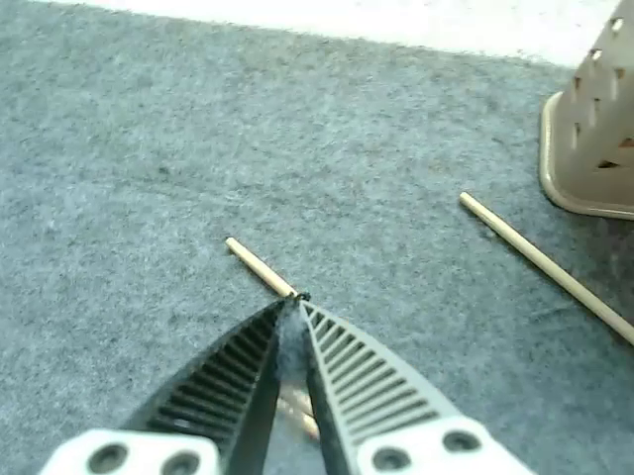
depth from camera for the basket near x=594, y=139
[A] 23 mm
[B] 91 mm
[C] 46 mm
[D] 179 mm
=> [D]
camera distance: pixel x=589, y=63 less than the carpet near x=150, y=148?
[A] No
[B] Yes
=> [B]
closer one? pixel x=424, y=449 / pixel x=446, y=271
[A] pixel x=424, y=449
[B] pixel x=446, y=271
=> [A]
